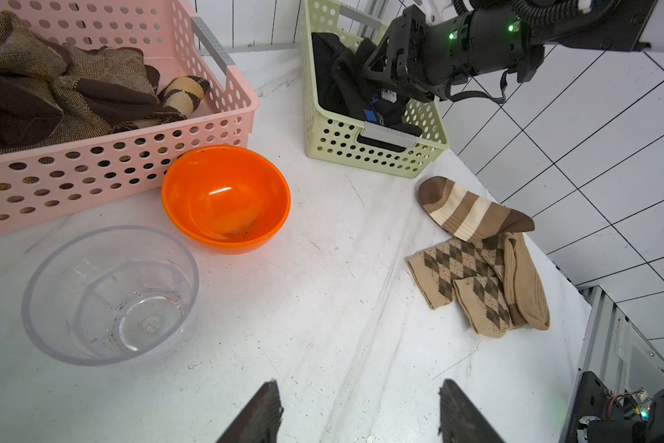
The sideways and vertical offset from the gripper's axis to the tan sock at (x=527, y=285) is 28 cm right and 16 cm down.
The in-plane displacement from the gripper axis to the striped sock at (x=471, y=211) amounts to 19 cm right and 7 cm down.
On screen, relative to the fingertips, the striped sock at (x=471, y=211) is higher.
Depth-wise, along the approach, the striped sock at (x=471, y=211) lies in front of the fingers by 34 cm.
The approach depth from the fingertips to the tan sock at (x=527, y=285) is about 28 cm.
